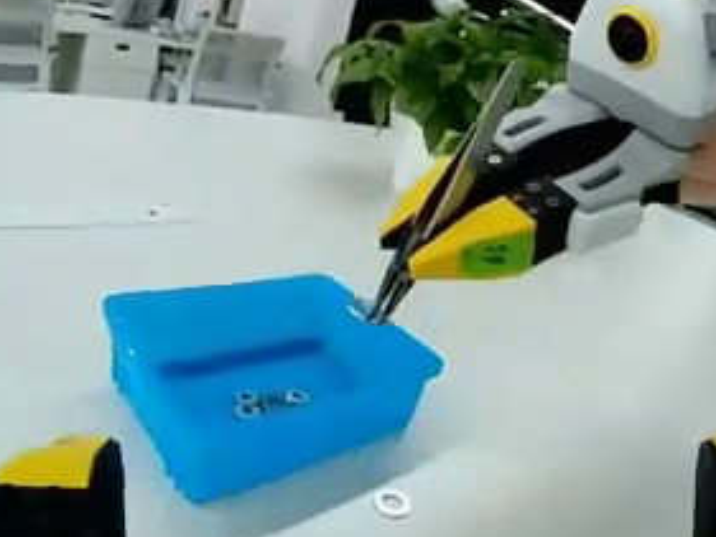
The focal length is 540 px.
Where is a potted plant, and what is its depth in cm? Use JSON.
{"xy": [431, 75], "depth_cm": 74.4}
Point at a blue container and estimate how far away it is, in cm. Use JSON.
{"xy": [261, 380], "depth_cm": 31.7}
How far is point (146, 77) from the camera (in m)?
2.450
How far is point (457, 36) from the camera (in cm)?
80.8
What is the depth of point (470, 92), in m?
0.735
